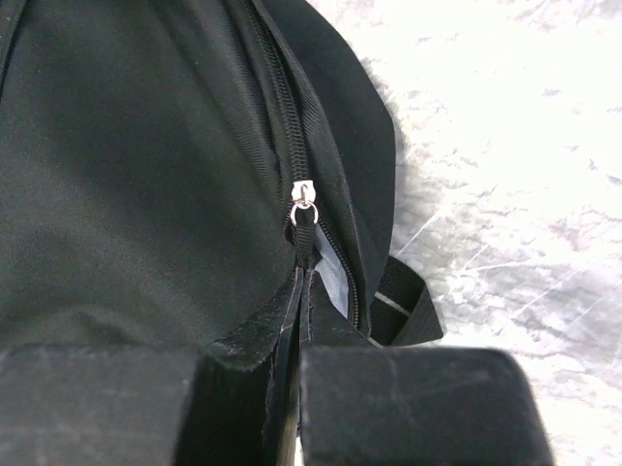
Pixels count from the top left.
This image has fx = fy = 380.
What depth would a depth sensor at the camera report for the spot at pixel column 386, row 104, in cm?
24.3
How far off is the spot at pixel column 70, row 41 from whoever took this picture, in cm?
20.0
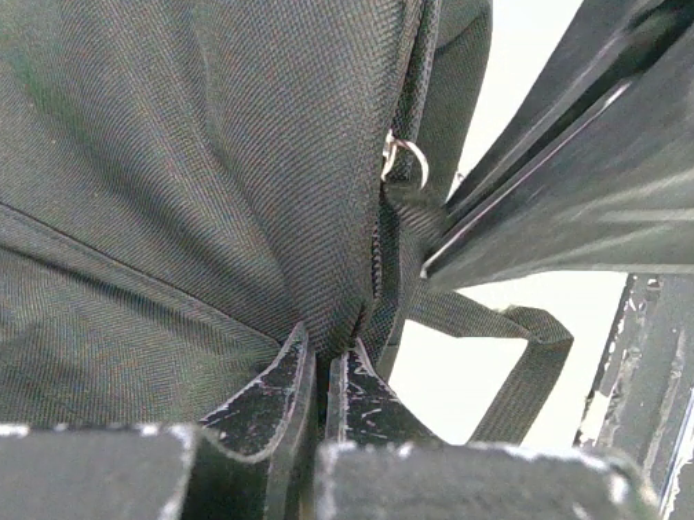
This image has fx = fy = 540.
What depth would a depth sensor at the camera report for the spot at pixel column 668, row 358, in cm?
32.4
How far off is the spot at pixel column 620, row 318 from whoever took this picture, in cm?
32.3
